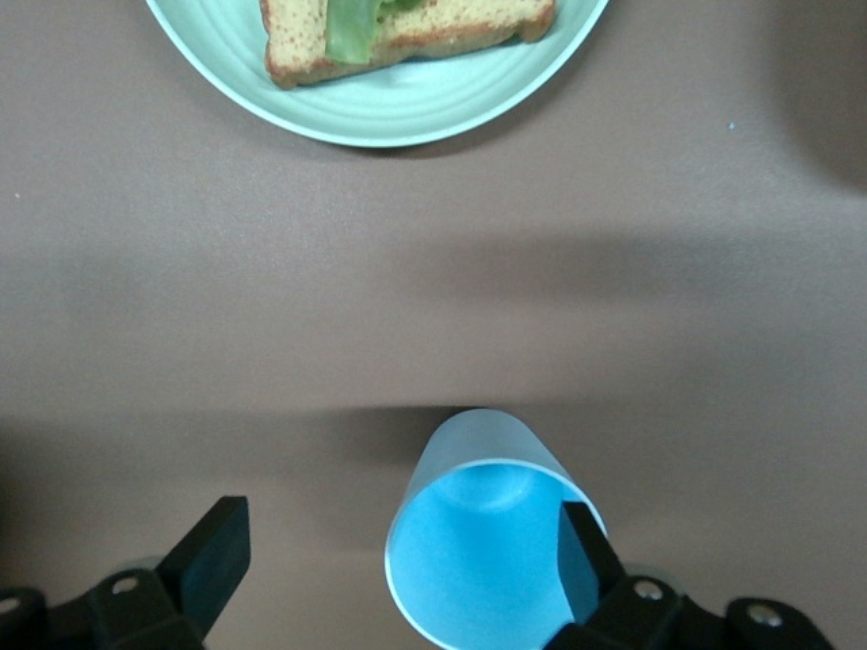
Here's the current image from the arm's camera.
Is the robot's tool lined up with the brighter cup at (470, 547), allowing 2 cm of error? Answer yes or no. no
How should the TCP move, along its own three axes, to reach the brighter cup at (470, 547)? right: 2.5 cm, down: 4.4 cm, forward: 7.3 cm
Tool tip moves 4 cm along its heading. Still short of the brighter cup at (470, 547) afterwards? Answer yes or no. yes
